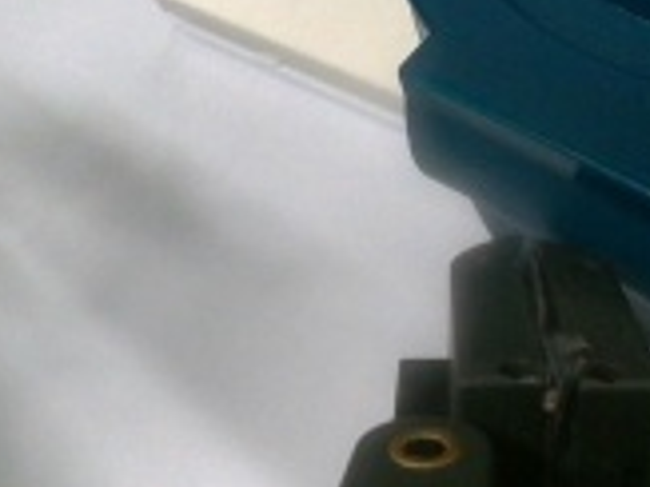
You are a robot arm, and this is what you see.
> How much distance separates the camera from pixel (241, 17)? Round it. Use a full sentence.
As far as I can tell, pixel (241, 17) is 26 cm from the camera.
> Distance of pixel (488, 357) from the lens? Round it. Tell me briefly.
The camera is separated from pixel (488, 357) by 8 cm.
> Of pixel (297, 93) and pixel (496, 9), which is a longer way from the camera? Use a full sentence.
Measured from the camera, the farther of pixel (297, 93) and pixel (496, 9) is pixel (297, 93).
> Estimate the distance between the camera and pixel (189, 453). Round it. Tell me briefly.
Pixel (189, 453) is at a depth of 19 cm.
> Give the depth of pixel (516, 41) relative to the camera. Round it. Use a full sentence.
From the viewpoint of this photo, pixel (516, 41) is 10 cm away.
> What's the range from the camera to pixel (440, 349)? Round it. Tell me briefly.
From the lens, pixel (440, 349) is about 18 cm away.
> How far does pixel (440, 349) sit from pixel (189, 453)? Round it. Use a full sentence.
Pixel (440, 349) lies at a distance from pixel (189, 453) of about 6 cm.
